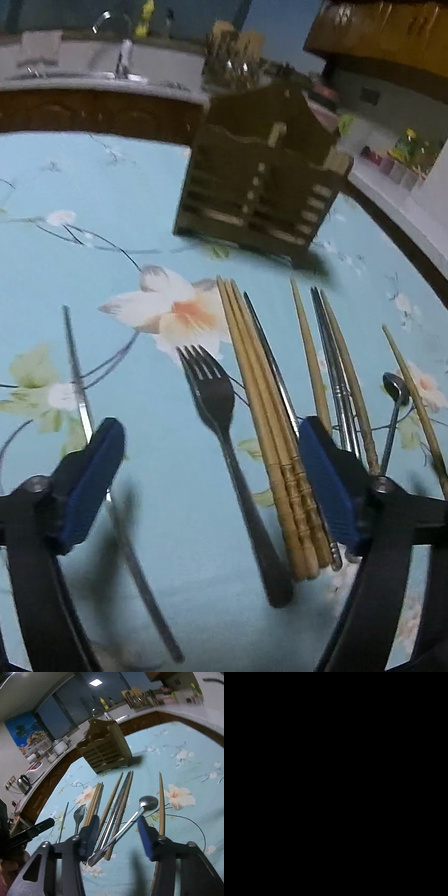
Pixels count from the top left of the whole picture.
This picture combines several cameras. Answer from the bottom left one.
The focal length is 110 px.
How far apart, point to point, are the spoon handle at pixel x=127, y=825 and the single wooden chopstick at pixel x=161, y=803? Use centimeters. 7.3 centimeters
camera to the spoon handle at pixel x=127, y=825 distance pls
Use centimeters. 17.8 centimeters
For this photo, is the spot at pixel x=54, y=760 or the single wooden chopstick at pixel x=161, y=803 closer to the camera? The single wooden chopstick at pixel x=161, y=803
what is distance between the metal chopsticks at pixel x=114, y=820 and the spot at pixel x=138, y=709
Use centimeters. 166.3 centimeters
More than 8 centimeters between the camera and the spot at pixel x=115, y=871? Yes
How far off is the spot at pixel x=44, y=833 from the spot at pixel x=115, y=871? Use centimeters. 30.2 centimeters
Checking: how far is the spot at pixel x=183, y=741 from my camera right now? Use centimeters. 28.2 centimeters
